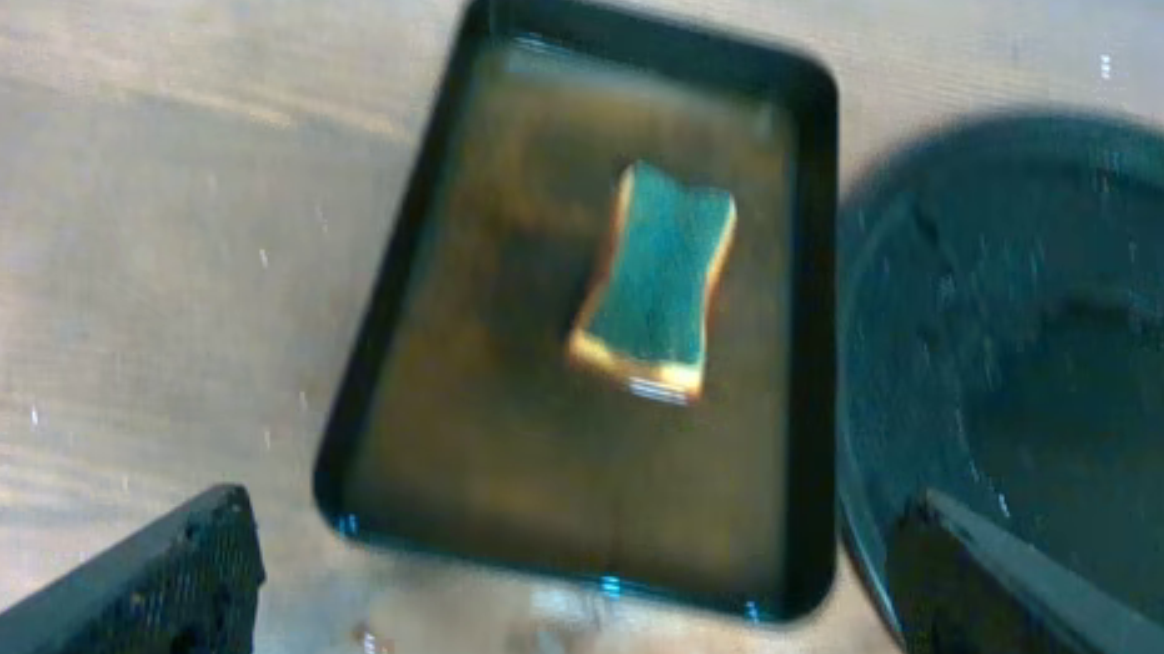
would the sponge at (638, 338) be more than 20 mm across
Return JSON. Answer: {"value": true}
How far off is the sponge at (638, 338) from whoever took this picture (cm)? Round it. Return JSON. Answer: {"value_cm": 32}
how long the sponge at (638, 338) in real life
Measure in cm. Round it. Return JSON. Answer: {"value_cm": 9}
